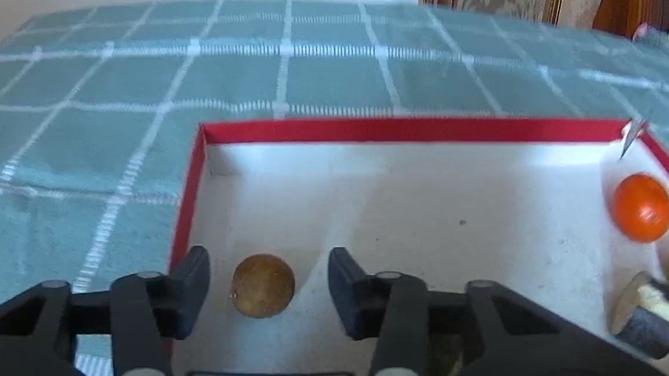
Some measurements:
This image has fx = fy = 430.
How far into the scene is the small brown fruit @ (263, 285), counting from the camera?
6.4 inches

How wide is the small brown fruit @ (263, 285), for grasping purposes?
1.0 inches

